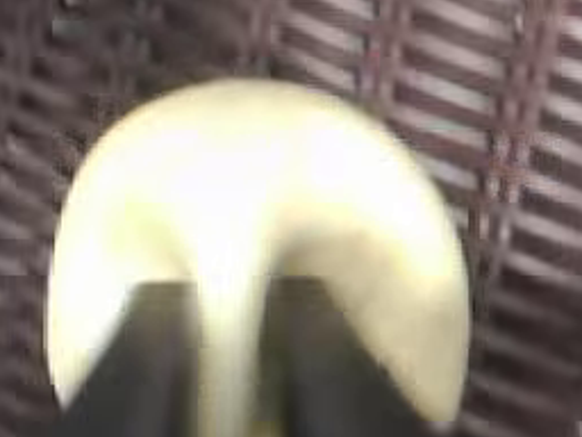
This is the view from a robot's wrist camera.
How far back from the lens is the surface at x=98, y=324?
approx. 0.128 m
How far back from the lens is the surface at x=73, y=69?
approx. 0.196 m
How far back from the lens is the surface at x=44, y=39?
approx. 0.198 m
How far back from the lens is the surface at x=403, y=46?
approx. 0.183 m
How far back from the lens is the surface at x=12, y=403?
approx. 0.192 m
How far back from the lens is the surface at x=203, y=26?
approx. 0.191 m
